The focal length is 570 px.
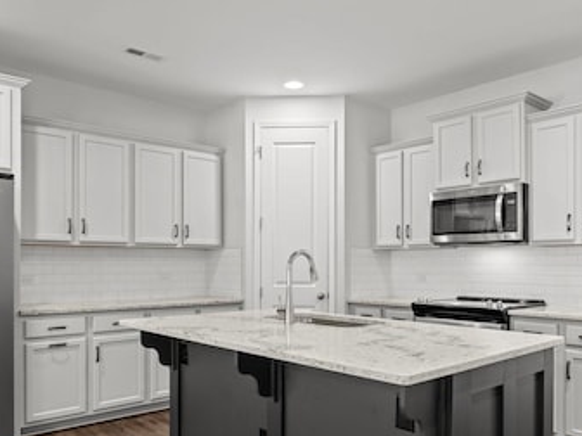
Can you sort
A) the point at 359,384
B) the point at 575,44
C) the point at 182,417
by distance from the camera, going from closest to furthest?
the point at 359,384, the point at 182,417, the point at 575,44

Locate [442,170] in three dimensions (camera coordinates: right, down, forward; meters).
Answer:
(1.23, -0.38, 4.64)

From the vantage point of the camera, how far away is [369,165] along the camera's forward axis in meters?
5.42

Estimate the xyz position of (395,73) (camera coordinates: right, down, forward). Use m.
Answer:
(0.84, -1.14, 4.64)

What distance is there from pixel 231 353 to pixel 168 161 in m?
2.65

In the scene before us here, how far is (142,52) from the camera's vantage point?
427 cm

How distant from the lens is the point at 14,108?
3.88 m

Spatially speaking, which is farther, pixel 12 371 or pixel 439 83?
pixel 439 83

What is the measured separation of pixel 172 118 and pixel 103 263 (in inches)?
61.9

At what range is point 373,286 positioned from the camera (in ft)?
17.4

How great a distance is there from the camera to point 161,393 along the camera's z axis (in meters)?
4.59

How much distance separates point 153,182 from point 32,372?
186 centimetres

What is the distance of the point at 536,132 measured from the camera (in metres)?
4.13

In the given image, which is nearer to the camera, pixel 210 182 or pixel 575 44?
pixel 575 44

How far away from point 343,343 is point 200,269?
355 cm

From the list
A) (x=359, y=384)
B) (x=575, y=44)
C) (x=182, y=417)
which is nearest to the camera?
(x=359, y=384)

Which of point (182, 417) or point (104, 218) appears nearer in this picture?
point (182, 417)

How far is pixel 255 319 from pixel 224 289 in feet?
7.35

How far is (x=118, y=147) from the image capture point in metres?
4.81

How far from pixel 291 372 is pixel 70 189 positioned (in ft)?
9.34

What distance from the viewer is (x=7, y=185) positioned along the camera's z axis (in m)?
3.65

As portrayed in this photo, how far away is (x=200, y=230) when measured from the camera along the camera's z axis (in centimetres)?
527

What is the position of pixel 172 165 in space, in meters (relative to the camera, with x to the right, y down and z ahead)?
(-1.05, -0.45, 5.12)
